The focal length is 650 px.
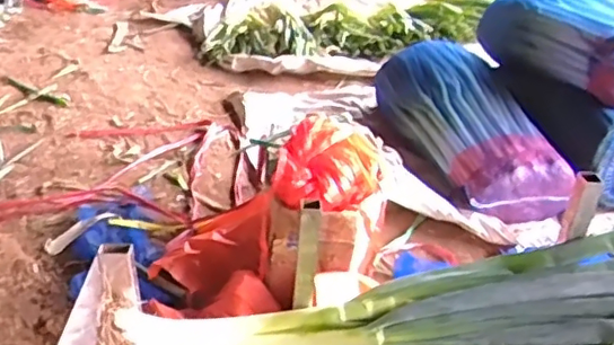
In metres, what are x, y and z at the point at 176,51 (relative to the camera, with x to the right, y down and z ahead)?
(-0.460, -0.428, 2.285)

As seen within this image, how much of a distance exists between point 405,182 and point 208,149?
1.787 ft

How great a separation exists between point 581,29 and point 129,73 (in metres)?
1.360

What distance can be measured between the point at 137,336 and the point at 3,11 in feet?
6.710

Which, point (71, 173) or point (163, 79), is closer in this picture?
point (71, 173)

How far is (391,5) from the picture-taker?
2.577 m

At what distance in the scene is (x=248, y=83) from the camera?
6.866ft

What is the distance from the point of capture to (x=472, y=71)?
1753mm

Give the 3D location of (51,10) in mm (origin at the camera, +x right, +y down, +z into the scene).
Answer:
(-1000, -633, 2529)

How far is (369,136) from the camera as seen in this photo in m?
1.255

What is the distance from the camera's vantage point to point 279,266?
1.175m

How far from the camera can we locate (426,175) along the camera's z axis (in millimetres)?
1768

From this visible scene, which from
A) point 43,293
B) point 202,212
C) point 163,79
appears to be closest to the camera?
point 43,293

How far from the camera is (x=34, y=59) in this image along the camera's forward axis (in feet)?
6.949

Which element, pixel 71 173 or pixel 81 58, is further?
pixel 81 58

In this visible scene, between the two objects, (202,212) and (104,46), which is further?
(104,46)

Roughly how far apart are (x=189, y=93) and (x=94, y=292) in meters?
1.262

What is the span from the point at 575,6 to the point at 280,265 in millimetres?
1197

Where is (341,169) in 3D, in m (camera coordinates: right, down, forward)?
(0.059, -0.005, 1.114)

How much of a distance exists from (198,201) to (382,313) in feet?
2.471

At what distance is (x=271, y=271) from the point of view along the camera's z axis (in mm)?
1192

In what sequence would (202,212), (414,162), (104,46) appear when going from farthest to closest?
(104,46)
(414,162)
(202,212)

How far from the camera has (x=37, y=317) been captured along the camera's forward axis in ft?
3.906
